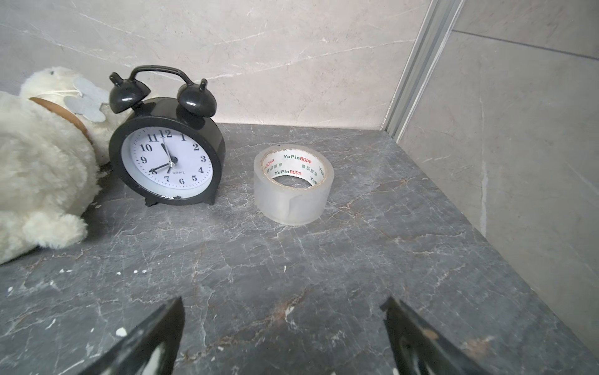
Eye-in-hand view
how far should the hand go to the side and up or down to be in front of the white plush toy at (51, 158)
Reply in plain English.
Slide 20 cm to the left and 3 cm up.
What is the Euclidean distance from the gripper fingertips to the black alarm clock at (167, 145)? Reply in plain English.
Distance is 19 cm.
